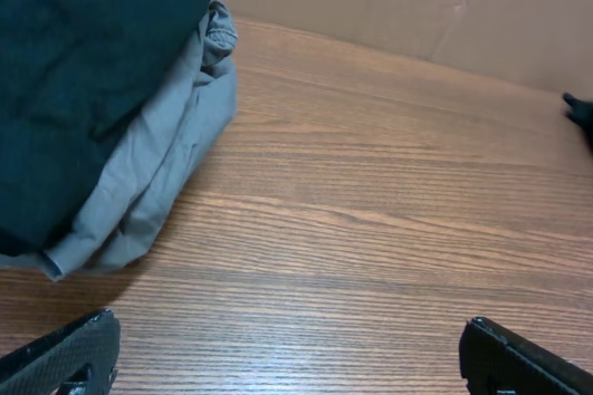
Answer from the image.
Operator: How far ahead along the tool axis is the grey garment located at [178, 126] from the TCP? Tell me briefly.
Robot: Around 13.0 centimeters to go.
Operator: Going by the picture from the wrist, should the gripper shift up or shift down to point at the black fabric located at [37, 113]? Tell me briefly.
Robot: Move the hand up.
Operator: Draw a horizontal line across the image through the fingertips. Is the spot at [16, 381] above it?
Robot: No.
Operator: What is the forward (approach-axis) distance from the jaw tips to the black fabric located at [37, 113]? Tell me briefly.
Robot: About 7.0 centimeters, forward only.
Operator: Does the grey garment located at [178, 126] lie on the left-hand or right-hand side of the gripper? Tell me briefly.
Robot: For the grey garment located at [178, 126], it's left.
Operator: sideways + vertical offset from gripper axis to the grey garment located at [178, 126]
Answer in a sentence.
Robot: Move the gripper 6.4 centimeters to the left and 2.1 centimeters up.
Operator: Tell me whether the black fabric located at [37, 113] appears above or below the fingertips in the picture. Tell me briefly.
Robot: In the picture, the black fabric located at [37, 113] is above the fingertips.
